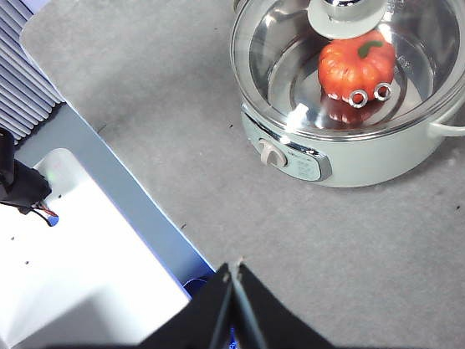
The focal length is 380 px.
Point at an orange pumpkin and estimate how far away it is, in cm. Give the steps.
Pixel: (357, 63)
Endpoints: (319, 68), (394, 63)
Span in pixels = √((394 - 319)² + (68 - 63)²) = 75 px
Real span ≈ 7.6 cm
Distance = focal length × real span / span in pixels = 380 × 7.6 / 75 = 38.5 cm
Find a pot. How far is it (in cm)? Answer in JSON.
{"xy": [304, 134], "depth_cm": 35.5}
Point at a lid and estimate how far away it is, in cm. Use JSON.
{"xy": [436, 37], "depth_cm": 40.5}
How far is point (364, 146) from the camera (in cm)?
34.6
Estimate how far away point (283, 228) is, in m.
0.466
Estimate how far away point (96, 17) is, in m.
0.680
